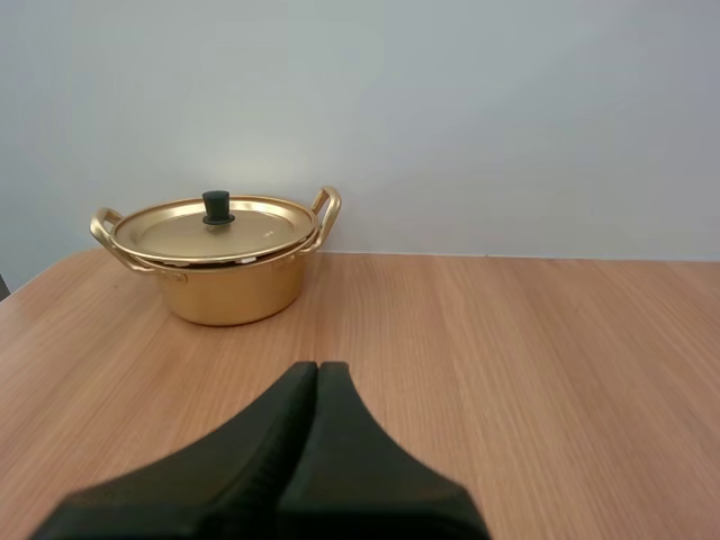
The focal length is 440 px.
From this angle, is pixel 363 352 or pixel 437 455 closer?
pixel 437 455

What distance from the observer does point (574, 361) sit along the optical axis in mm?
343

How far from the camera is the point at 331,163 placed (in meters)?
0.454

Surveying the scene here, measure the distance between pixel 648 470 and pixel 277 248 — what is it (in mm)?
287

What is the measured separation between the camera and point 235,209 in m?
0.424

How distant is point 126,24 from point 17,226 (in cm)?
27.9

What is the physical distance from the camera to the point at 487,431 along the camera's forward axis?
0.927ft

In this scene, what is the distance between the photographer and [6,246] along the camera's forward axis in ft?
1.702

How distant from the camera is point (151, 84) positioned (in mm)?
421

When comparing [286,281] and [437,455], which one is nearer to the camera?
[437,455]

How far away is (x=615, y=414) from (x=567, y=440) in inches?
1.88

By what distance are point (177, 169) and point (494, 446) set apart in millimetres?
405

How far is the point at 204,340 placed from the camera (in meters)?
0.362

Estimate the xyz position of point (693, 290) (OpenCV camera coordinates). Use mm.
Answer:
(331, 22, 440)

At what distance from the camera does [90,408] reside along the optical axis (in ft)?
0.968

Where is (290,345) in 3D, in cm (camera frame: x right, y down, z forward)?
(-6.3, 6.3, 35.7)

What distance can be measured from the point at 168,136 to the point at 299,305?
225mm

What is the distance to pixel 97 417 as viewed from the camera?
28.8 cm

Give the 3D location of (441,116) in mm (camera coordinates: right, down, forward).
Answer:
(72, -149, 426)

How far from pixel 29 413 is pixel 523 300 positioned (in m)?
0.402

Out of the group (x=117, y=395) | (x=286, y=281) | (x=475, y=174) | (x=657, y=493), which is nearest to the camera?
(x=657, y=493)

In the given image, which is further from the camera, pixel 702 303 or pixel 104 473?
pixel 702 303

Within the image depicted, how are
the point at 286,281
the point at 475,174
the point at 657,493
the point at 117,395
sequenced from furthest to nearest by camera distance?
the point at 475,174, the point at 286,281, the point at 117,395, the point at 657,493
